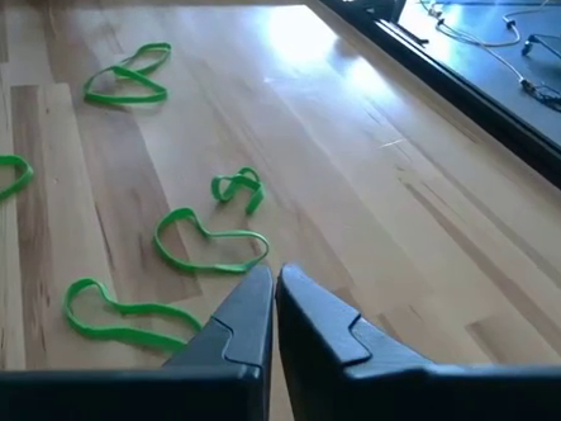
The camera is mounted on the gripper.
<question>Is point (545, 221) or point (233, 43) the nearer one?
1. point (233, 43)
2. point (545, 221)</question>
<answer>2. point (545, 221)</answer>
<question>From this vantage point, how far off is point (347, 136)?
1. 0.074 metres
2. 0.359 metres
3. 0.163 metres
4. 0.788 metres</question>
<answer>2. 0.359 metres</answer>
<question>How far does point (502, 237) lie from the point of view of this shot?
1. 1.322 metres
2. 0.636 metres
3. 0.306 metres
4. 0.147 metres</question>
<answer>3. 0.306 metres</answer>
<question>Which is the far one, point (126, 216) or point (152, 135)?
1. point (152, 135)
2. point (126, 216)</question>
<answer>1. point (152, 135)</answer>
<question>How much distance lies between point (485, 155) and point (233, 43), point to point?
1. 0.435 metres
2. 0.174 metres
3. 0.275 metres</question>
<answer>3. 0.275 metres</answer>
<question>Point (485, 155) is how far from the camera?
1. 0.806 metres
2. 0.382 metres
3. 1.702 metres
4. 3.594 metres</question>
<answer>2. 0.382 metres</answer>
